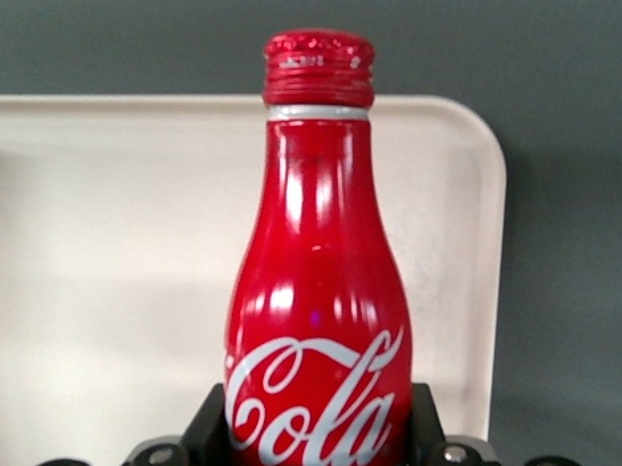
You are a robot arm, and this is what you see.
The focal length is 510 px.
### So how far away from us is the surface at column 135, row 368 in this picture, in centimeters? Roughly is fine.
26 cm

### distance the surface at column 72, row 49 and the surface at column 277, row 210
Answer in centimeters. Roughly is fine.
21 cm

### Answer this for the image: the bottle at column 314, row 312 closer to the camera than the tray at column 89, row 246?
yes

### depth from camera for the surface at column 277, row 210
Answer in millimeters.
120 mm

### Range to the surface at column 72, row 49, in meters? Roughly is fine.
0.27 m

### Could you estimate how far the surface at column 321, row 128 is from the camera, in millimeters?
116 mm

